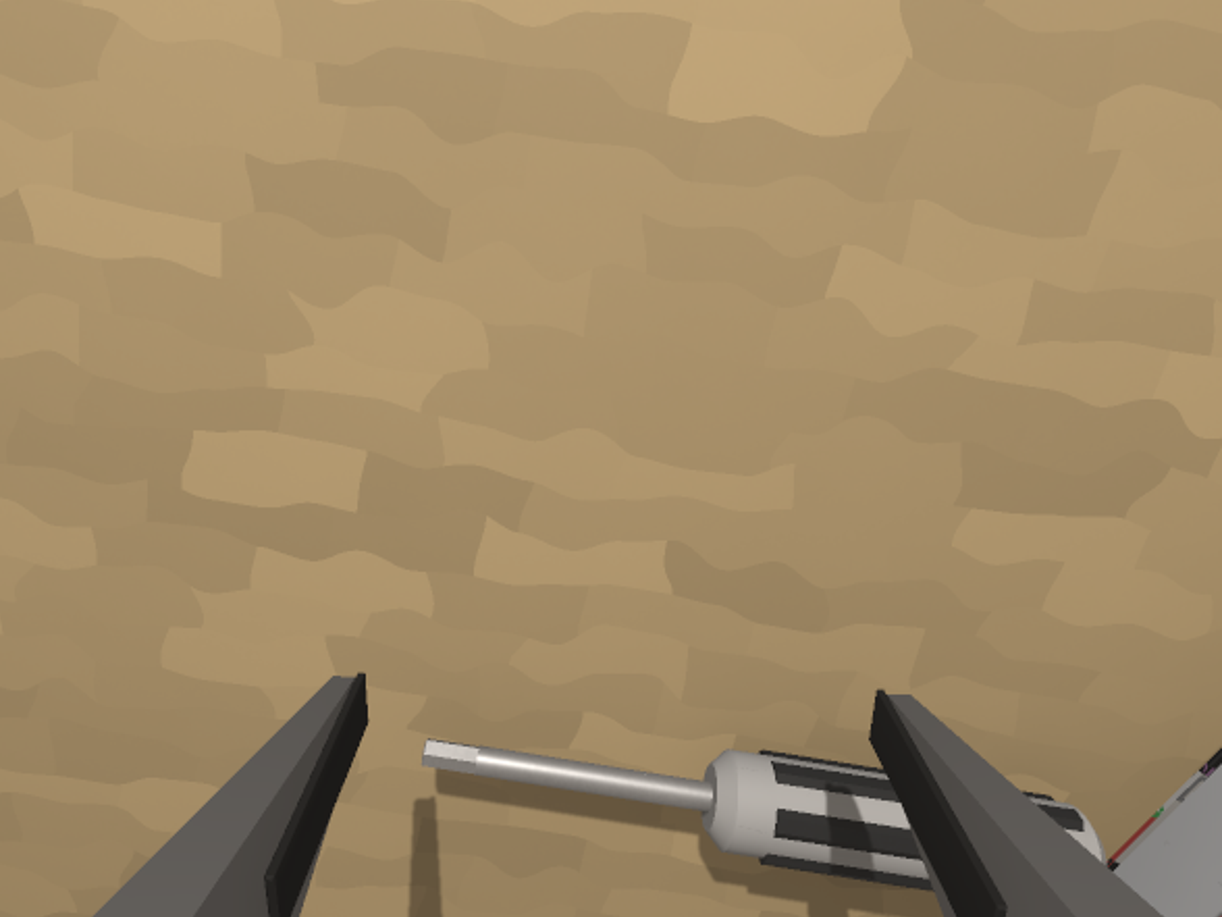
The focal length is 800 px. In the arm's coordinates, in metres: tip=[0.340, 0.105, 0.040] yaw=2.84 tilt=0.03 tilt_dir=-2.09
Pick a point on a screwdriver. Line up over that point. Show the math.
Screwdriver: pixel (761, 805)
Going straight down, the gripper lands at: (608, 576)
Gap right in the image ~ 0.028 m
Gap up in the image ~ -0.035 m
Image right, in the arm's axes = (cos(yaw), sin(yaw)) = (cos(2.84), sin(2.84)) = (-0.955, 0.297)
Image up, in the arm's axes = (-sin(yaw), cos(yaw)) = (-0.297, -0.955)
Move = gap right * image right + gap up * image up = 0.028 * (-0.955, 0.297) + (-0.035) * (-0.297, -0.955) = (-0.016, 0.042) m
Target = tip + move = (0.340, 0.105) + (-0.016, 0.042) = (0.324, 0.147) m
Length of the move = sqrt((-0.016)**2 + 0.042**2) = 0.045 m
Lined up already (within 0.02 m)? 0.045 >= 0.02, so no
